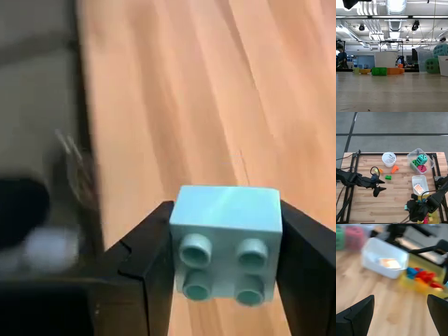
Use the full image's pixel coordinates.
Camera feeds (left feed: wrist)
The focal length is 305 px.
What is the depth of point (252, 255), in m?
0.084
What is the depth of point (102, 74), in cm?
36.8
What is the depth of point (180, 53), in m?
0.363
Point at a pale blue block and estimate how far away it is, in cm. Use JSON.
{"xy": [226, 244], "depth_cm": 8.5}
